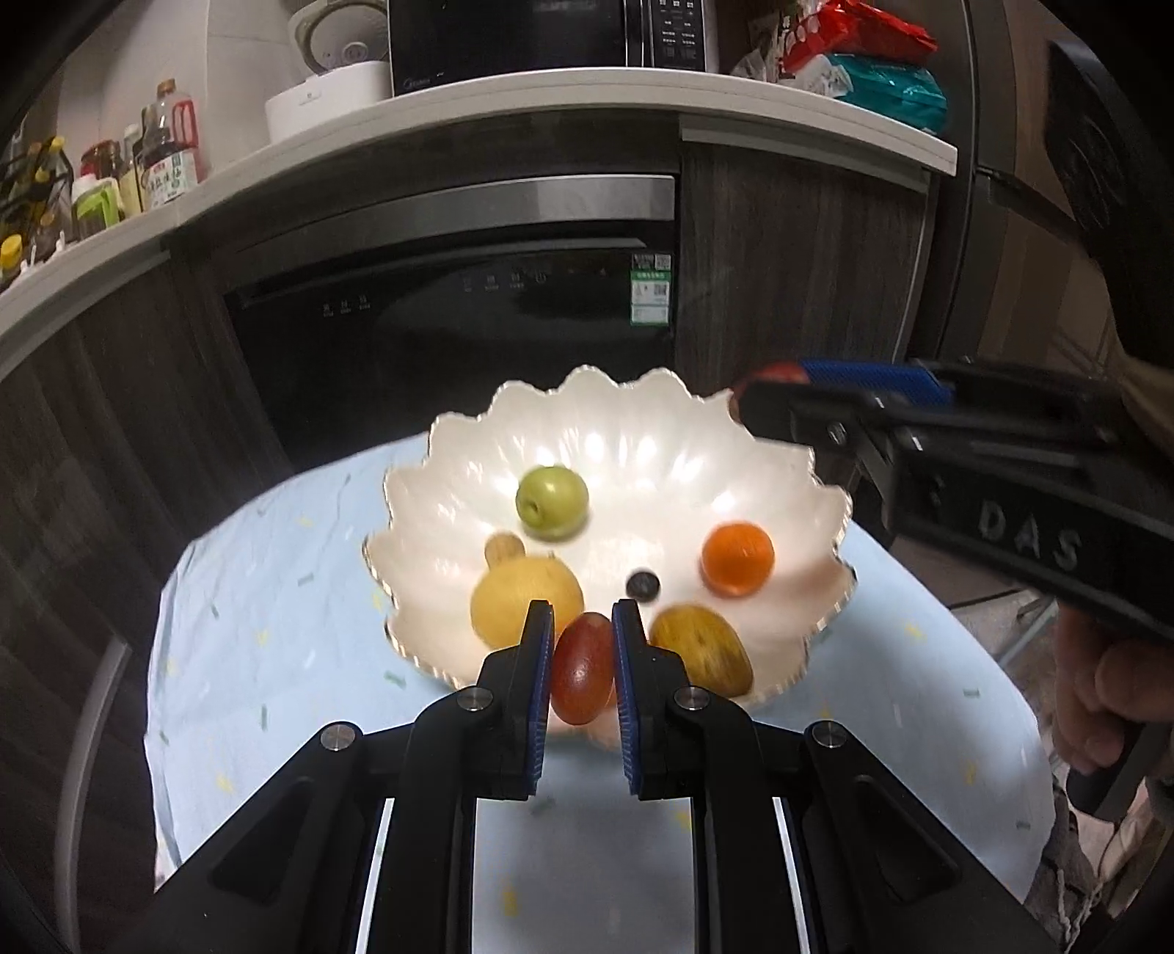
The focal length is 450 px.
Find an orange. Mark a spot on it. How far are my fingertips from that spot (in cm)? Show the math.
Where the fingertips would meet: pixel (580, 615), depth ≈ 13.1 cm
Orange: pixel (737, 558), depth ≈ 24.9 cm
Forward = object depth − fingertip depth = 24.9 − 13.1 = 11.8 cm
Right of the fingertips ≈ 9.1 cm
Down from the fingertips ≈ 0.0 cm
Distance = √(forward² + right² + down²) = √(11.8² + 9.1² + 0.0²) = 14.9 cm
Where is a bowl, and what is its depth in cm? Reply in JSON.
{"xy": [769, 469], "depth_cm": 29.7}
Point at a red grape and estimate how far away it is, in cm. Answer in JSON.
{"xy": [582, 671], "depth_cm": 11.3}
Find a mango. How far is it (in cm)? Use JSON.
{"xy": [704, 649], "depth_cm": 18.0}
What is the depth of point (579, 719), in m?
0.111
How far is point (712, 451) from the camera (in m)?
0.330
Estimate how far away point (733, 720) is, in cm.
6.9
